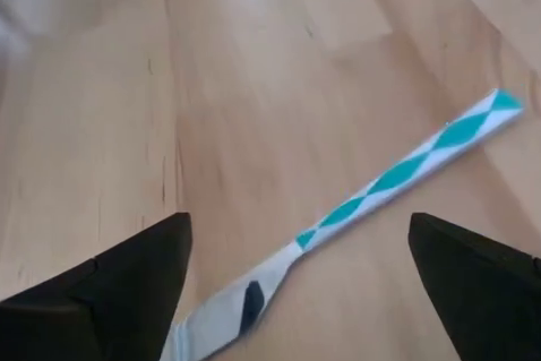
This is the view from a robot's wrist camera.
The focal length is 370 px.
| the teal-patterned knife L-R distance from jaws | Left: 27 millimetres. |
| fingers-to-teal-patterned knife vertical offset, tool frame | Down: 48 millimetres. |
| the teal-patterned knife depth value | 143 millimetres. |
